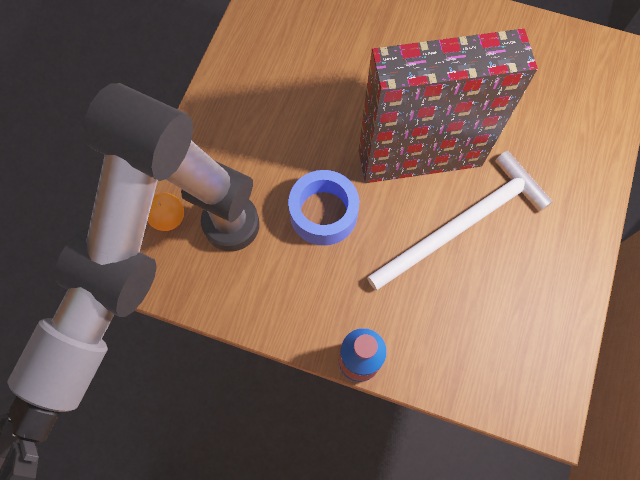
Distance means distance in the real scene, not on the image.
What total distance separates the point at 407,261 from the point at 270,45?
0.472 m

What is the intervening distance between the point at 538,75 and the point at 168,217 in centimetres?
68.4

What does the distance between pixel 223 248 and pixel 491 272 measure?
0.421 metres

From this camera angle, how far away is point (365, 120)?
2.919 feet

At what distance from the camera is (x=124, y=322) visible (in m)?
1.811

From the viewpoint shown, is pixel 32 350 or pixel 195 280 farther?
pixel 195 280

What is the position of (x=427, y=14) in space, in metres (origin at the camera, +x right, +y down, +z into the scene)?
(0.198, -0.414, 1.106)

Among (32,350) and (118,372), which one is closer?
(32,350)

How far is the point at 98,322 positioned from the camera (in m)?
0.606

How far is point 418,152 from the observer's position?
0.914 metres

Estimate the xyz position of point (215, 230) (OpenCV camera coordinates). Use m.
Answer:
(-0.161, -0.015, 0.928)

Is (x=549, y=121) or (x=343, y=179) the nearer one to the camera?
(x=343, y=179)

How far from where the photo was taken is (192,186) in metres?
0.697

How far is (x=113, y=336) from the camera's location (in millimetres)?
1797

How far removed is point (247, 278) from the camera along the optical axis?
36.96 inches

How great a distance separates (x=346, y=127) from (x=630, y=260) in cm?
113.4

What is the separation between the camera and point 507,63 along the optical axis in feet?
2.452
